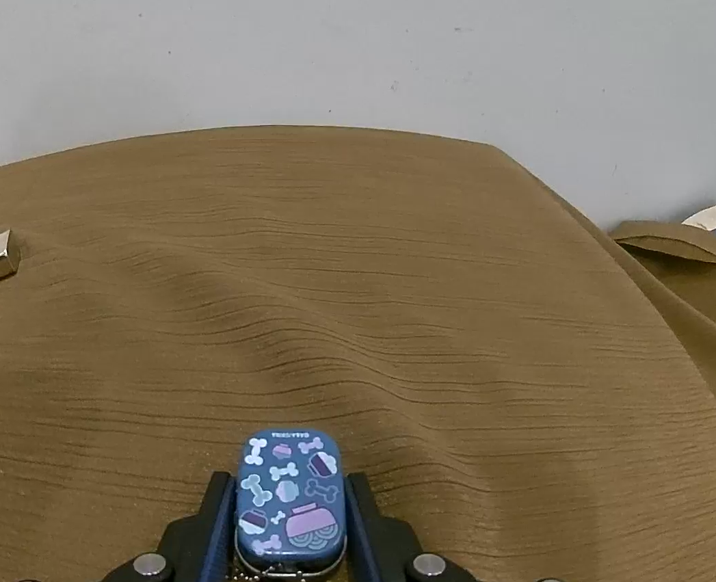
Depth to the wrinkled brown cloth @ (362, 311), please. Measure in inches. 7.1 inches
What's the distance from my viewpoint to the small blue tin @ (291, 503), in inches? 3.6 inches
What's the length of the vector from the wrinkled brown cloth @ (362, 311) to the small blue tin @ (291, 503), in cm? 10.0 centimetres
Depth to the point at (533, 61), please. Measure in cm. 38.4 centimetres
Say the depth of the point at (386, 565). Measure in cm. 7.1 centimetres
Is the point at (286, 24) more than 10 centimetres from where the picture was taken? yes
